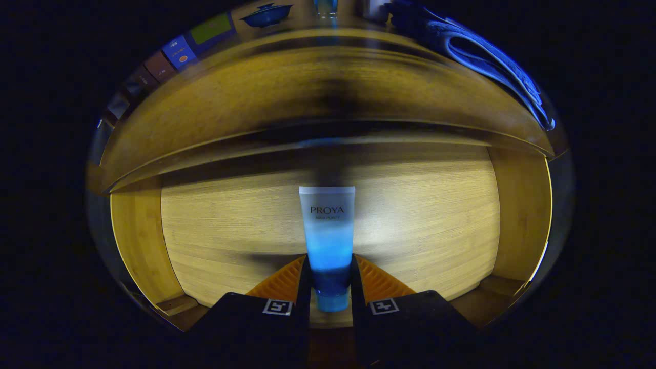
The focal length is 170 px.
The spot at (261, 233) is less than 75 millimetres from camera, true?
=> no
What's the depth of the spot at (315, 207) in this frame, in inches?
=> 4.2 inches
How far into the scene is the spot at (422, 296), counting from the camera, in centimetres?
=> 6.2 centimetres
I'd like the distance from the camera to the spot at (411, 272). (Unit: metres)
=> 0.139 metres
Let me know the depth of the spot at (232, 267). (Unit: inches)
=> 5.5 inches
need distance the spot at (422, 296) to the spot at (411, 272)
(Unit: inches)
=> 3.5 inches
